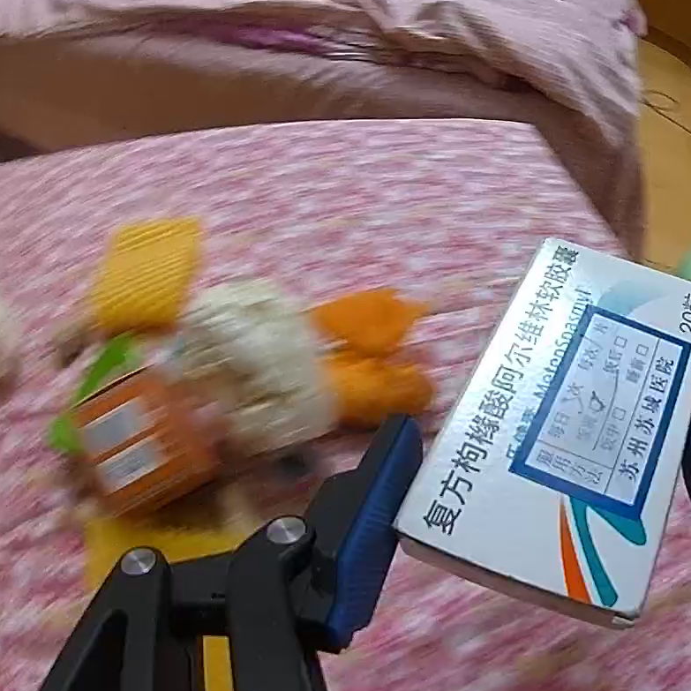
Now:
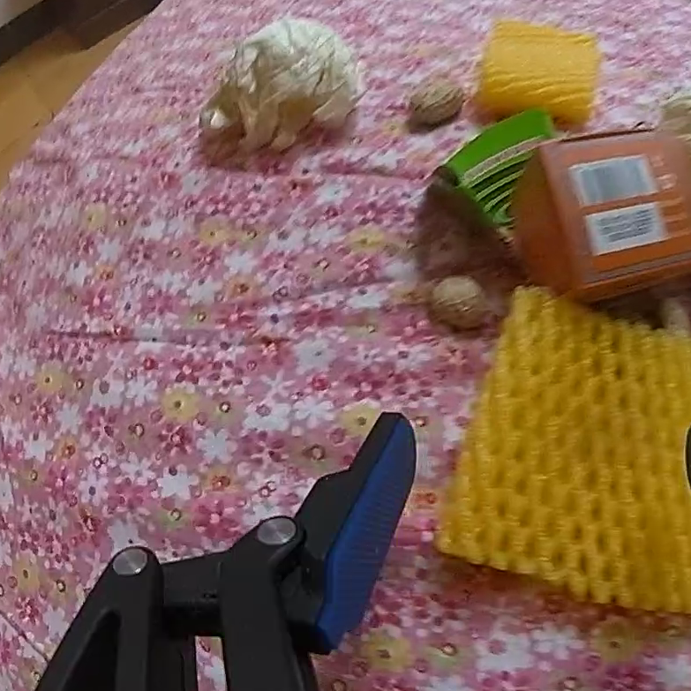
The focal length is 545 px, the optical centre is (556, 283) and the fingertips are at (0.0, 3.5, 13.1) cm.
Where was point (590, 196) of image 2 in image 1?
[102, 446]
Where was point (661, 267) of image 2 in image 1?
[170, 485]
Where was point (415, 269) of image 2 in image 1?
[68, 495]
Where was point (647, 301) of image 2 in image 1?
[203, 496]
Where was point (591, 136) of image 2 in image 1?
[106, 387]
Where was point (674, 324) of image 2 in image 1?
[229, 510]
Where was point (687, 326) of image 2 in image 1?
[243, 507]
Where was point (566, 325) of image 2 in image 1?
[123, 539]
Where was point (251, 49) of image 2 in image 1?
out of view
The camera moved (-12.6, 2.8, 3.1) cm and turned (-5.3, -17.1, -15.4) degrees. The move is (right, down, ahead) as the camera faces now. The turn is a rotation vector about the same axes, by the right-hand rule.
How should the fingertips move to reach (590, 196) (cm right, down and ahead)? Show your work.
In image 1: (102, 446)
Lens distortion: too large to triangulate
Estimated depth ≈ 14.5 cm
Right of the camera = (x - centre x) · depth / focal length = (590 - 556) · 14.5 / 545 = 0.9 cm
Down from the camera = (y - centre y) · depth / focal length = (196 - 283) · 14.5 / 545 = -2.3 cm
Offset = (right, down, depth) - fingertips = (0.9, -2.3, 14.5) - (0.0, 3.5, 13.1) = (0.9, -5.8, 1.4) cm
Between the fingers? no
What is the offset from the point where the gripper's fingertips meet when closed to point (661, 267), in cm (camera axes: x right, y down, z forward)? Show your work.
In image 1: (170, 485)
Lens distortion: too large to triangulate
Estimated depth ≈ 14.8 cm
Right of the camera = (x - centre x) · depth / focal length = (661 - 556) · 14.8 / 545 = 2.9 cm
Down from the camera = (y - centre y) · depth / focal length = (267 - 283) · 14.8 / 545 = -0.4 cm
Offset = (right, down, depth) - fingertips = (2.9, -0.4, 14.8) - (0.0, 3.5, 13.1) = (2.9, -3.9, 1.7) cm
Between the fingers? no
